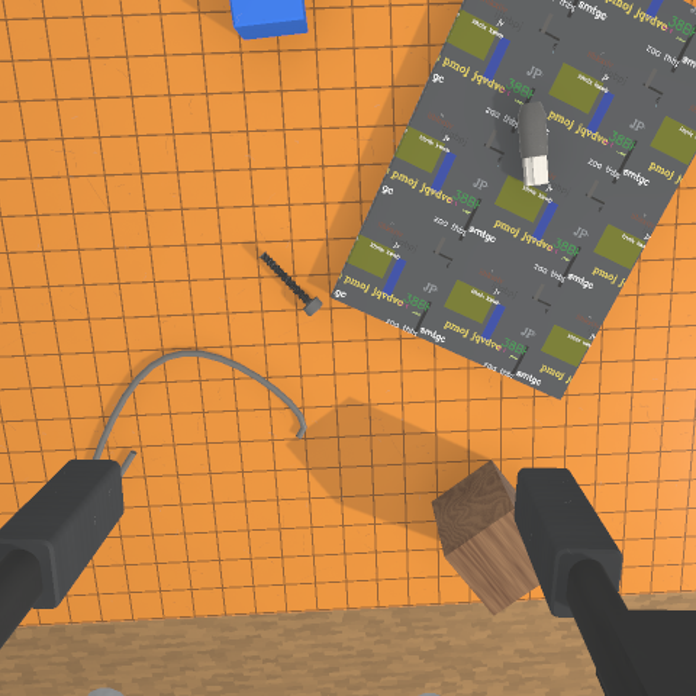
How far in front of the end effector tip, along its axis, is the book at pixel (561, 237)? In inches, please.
about 10.2 in
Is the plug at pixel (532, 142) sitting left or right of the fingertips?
right
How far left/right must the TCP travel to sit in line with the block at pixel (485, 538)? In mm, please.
right: 72 mm
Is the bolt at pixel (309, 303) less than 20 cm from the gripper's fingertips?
no
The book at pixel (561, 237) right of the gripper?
yes
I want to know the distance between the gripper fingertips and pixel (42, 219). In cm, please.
about 31.9 cm
